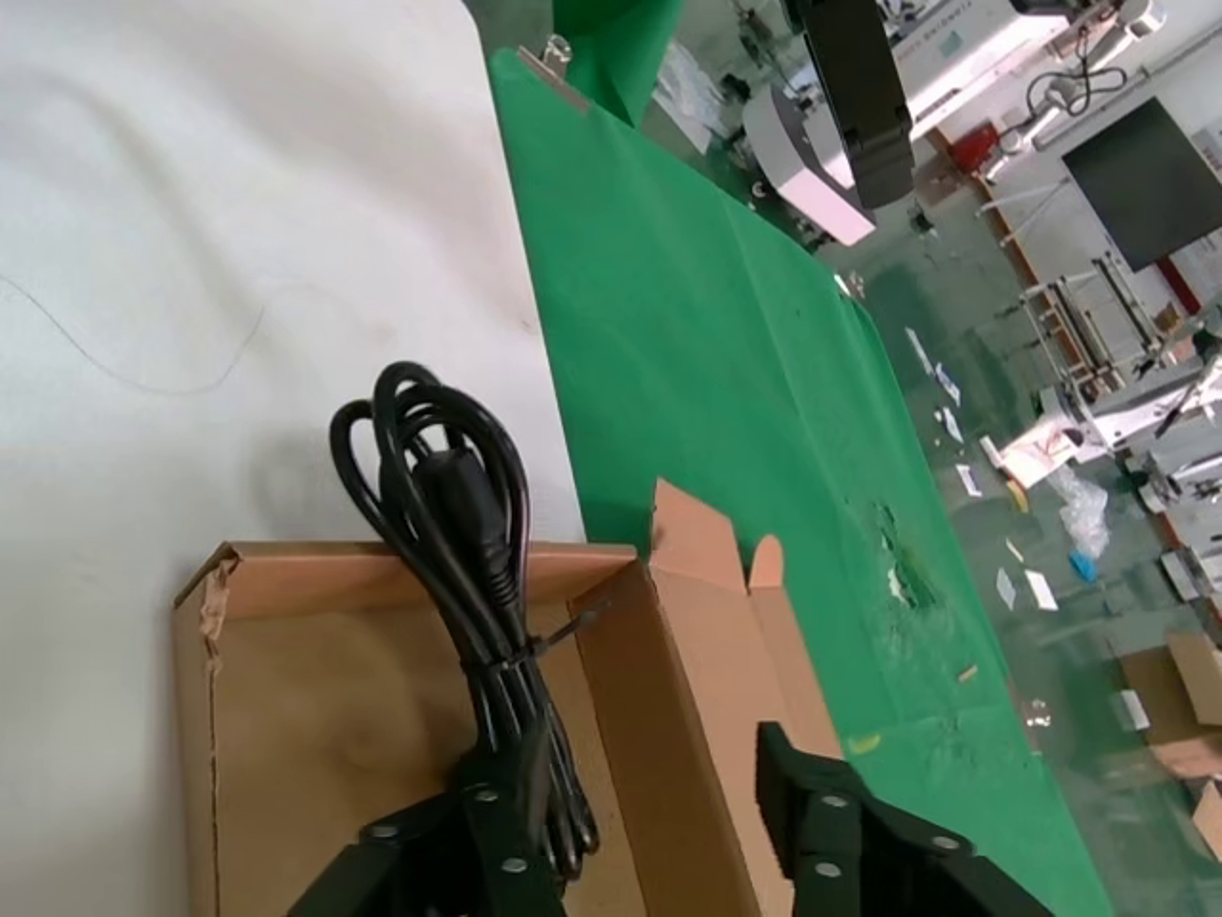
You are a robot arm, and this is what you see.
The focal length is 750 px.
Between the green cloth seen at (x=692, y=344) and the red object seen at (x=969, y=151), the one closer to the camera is the green cloth.
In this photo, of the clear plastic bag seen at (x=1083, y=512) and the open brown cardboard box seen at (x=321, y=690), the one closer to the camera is the open brown cardboard box.
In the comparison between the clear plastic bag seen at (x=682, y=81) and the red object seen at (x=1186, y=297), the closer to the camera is the clear plastic bag.
